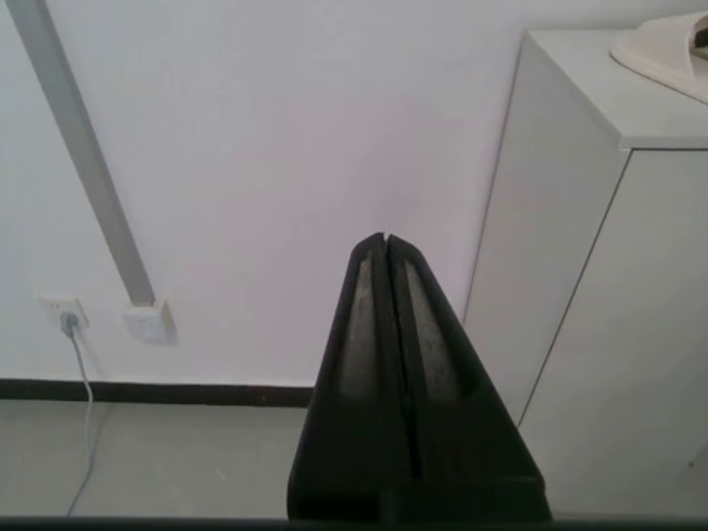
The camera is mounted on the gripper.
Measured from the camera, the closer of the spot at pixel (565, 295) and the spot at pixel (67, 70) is the spot at pixel (565, 295).
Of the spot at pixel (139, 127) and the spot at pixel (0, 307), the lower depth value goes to the spot at pixel (139, 127).
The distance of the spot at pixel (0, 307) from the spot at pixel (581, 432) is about 0.80 m.
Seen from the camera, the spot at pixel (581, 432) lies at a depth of 0.50 m.
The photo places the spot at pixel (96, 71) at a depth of 0.50 m.
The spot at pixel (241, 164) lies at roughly 0.56 m from the camera.
